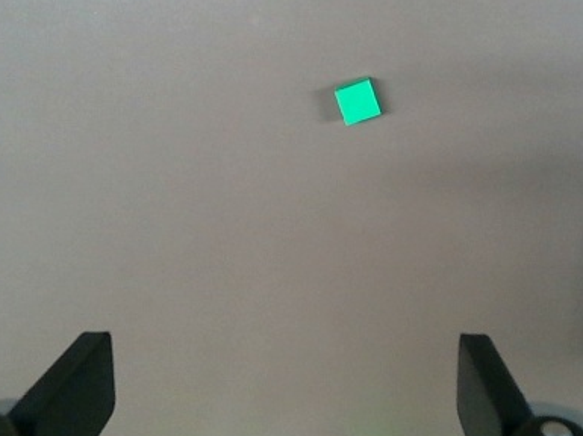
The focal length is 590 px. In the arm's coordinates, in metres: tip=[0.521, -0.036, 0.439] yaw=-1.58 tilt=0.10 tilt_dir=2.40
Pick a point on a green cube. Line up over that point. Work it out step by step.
Green cube: pixel (358, 102)
Spot straight below the gripper: (343, 140)
Offset right in the picture ≈ 0.015 m
Offset up in the picture ≈ 0.041 m
Picture right, in the arm's axes = (cos(yaw), sin(yaw)) = (cos(-1.58), sin(-1.58)) = (-0.009, -1.000)
Picture up, in the arm's axes = (-sin(yaw), cos(yaw)) = (1.000, -0.009)
Move = offset right · picture right + offset up · picture up = 0.015 · (-0.009, -1.000) + 0.041 · (1.000, -0.009) = (0.041, -0.015) m
New position = tip + move = (0.521, -0.036) + (0.041, -0.015) = (0.562, -0.051) m
Distance to move = √(0.041² + (-0.015)²) = 0.044 m
Lined up already (within 0.02 m)? 0.044 ≥ 0.02, so no
